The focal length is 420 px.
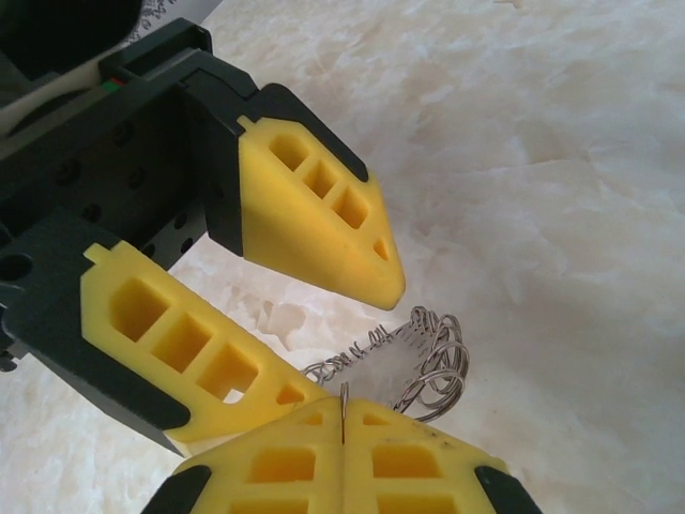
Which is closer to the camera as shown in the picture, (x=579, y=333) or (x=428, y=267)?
(x=579, y=333)

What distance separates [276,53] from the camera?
18.96 inches

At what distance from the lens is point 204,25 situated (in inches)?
25.36

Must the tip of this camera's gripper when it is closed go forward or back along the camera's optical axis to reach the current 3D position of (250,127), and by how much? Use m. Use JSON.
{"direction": "forward", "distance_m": 0.021}

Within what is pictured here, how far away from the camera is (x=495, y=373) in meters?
0.20

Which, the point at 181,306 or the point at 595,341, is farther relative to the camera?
the point at 595,341

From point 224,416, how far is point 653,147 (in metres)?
0.25

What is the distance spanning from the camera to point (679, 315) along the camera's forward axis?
17.8 cm

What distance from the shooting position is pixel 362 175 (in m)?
0.13

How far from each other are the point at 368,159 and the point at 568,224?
5.91 inches

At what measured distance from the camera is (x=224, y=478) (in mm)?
62

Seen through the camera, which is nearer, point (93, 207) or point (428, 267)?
point (93, 207)

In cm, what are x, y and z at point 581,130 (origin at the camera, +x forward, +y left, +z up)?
(24.7, -14.1, 7.8)

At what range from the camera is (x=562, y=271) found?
210mm

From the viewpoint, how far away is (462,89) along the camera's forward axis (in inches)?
12.21

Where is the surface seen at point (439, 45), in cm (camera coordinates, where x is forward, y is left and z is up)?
(35.0, -8.1, 18.1)

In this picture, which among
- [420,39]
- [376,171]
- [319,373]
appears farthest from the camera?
[420,39]

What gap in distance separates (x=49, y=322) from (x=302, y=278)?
7.9 centimetres

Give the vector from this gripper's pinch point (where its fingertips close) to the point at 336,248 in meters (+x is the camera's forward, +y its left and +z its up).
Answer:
(0.029, 0.002, 0.039)

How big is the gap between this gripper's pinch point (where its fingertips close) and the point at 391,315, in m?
0.15

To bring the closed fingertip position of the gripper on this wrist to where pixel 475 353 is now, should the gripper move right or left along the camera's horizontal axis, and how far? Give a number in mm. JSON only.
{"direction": "right", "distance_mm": 65}

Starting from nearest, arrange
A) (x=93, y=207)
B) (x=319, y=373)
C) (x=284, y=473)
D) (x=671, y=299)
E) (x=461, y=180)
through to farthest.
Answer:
(x=284, y=473)
(x=93, y=207)
(x=671, y=299)
(x=319, y=373)
(x=461, y=180)

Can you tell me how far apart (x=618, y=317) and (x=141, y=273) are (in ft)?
0.64

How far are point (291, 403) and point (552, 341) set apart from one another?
0.15 meters

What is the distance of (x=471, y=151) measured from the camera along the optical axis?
0.907 feet

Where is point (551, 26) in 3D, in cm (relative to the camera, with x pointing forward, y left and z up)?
(30.2, -15.2, 17.1)

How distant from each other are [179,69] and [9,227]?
2.33 inches
